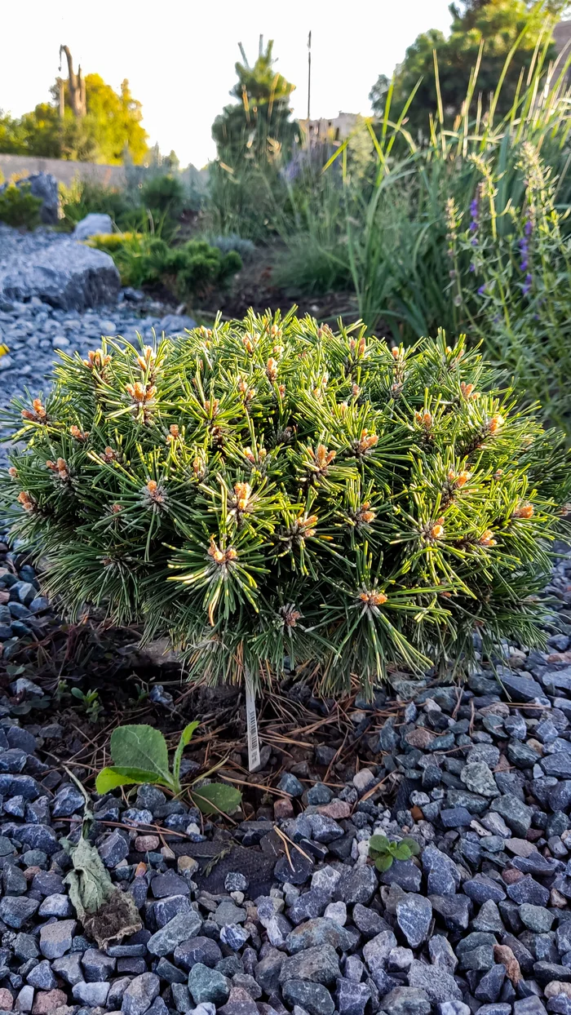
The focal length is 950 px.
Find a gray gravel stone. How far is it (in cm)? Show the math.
Location: (312, 965)
Endpoints: (280, 970), (338, 962)
Size in the image = √((338 − 280)² + (970 − 962)²) = 59 px
Real size ≈ 4.3 cm
Depth = focal length × real size ÷ size in the image = 950 × 4.3 ÷ 59 = 69.2 cm
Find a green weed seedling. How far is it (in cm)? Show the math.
Location: (157, 769)
Endpoints: (111, 746), (238, 802)
Size in the image = √((238 − 111)² + (802 − 746)²) = 139 px
Real size ≈ 11.7 cm
Depth = focal length × real size ÷ size in the image = 950 × 11.7 ÷ 139 = 80.0 cm
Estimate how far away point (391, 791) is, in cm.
81.8
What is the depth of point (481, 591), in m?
0.779
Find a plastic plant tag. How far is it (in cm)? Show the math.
Location: (251, 727)
Endpoints: (247, 676), (254, 770)
Size in the image = √((254 − 247)² + (770 − 676)²) = 94 px
Real size ≈ 8.2 cm
Depth = focal length × real size ÷ size in the image = 950 × 8.2 ÷ 94 = 82.9 cm
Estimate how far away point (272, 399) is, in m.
0.773
